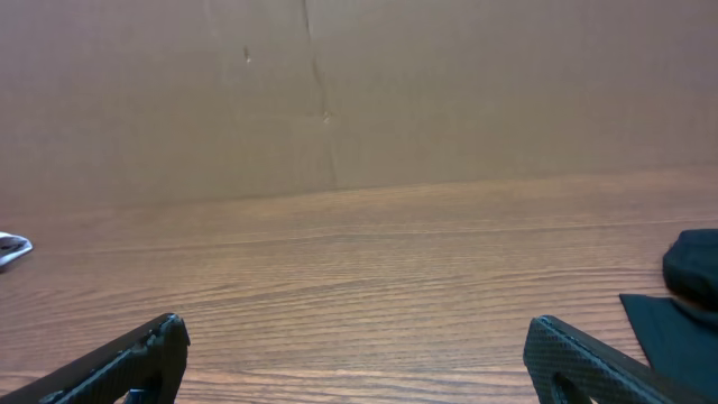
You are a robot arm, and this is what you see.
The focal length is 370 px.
To line up with the dark cloth located at (x=674, y=327), the gripper must shift right.
